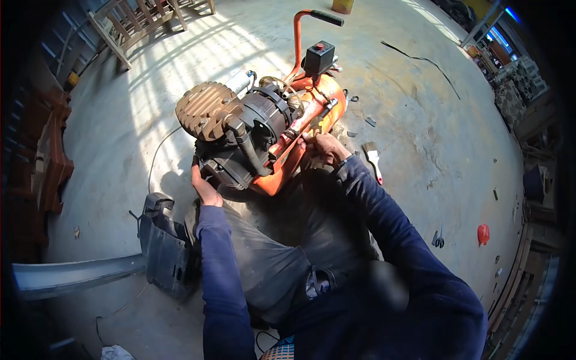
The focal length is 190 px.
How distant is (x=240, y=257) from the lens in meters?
0.400

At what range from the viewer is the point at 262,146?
0.387 m

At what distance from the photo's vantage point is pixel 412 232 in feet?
1.003

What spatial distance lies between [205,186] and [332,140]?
0.296 metres

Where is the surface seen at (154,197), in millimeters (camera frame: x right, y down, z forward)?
(-494, 34, 568)

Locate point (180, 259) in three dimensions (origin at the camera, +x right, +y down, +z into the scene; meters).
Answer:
(-0.370, 0.248, 0.537)

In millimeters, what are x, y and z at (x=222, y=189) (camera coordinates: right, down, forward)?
(-272, 5, 762)

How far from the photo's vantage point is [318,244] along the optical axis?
45.1 centimetres

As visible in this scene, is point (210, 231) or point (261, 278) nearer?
point (210, 231)

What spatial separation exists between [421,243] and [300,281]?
0.285 meters

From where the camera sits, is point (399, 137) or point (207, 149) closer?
point (207, 149)

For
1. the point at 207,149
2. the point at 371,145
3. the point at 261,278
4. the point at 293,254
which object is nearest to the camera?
the point at 207,149

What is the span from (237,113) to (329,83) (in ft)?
1.446

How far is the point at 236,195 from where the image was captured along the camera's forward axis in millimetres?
756

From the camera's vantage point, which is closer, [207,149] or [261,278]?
[207,149]

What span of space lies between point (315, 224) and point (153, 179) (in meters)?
0.815

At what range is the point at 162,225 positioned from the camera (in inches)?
26.46

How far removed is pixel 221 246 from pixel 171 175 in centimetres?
62.2

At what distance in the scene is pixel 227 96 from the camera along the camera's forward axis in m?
0.249

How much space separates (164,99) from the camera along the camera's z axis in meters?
0.823

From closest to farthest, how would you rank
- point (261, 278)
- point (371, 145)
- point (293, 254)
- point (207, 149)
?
point (207, 149)
point (261, 278)
point (293, 254)
point (371, 145)

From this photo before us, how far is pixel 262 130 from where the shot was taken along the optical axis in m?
0.333

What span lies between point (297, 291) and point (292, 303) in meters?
0.034
